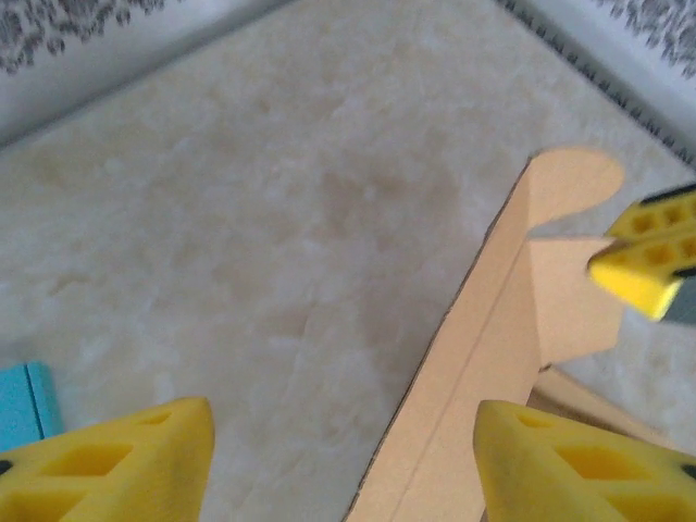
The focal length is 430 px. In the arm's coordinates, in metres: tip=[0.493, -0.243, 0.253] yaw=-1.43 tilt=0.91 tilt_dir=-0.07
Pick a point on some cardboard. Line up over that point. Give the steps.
Cardboard: pixel (527, 310)
Where the gripper would land: (257, 445)
Gap right in the image: about 0.127 m
Gap up in the image: about 0.065 m
Image right, in the arm's axes = (cos(yaw), sin(yaw)) = (cos(-1.43), sin(-1.43)) = (0.140, -0.990)
Image up, in the arm's axes = (-sin(yaw), cos(yaw)) = (0.990, 0.140)
Move = gap right * image right + gap up * image up = 0.127 * (0.140, -0.990) + 0.065 * (0.990, 0.140) = (0.082, -0.117) m
Target = tip + move = (0.493, -0.243) + (0.082, -0.117) = (0.575, -0.360) m
Distance to move = sqrt(0.082^2 + (-0.117)^2) = 0.143 m
Already lined up (within 0.02 m)? 0.143 >= 0.02, so no
